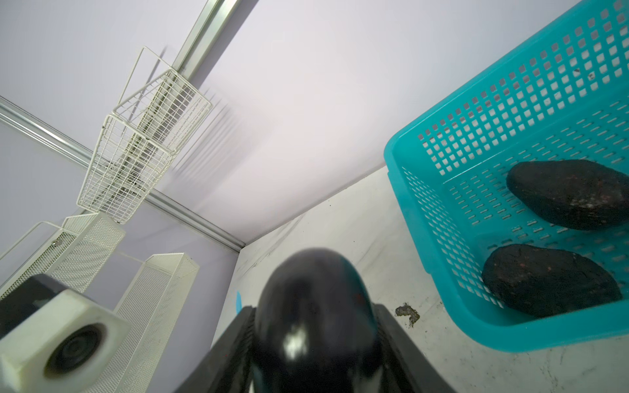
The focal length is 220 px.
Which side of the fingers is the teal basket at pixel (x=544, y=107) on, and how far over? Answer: 30.1cm to the right
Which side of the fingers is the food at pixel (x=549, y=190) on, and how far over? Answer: 23.1cm to the right
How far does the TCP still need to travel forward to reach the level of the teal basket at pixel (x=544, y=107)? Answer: 22.8cm
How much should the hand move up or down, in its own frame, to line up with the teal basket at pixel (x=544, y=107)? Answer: 4.9cm up
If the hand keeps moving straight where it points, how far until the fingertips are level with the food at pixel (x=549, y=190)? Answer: 12.4cm
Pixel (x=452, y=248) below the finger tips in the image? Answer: no
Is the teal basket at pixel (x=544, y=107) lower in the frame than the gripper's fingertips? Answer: no
